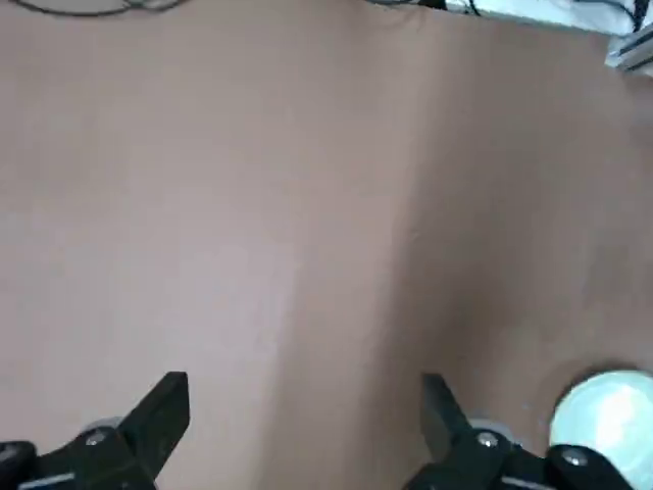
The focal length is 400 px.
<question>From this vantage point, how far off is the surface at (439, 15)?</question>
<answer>Relative to the camera, the surface at (439, 15) sits at a depth of 21.7 in.</answer>
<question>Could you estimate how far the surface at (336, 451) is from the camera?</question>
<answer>The depth of the surface at (336, 451) is 24.5 in.</answer>
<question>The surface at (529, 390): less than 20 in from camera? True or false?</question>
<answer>False</answer>
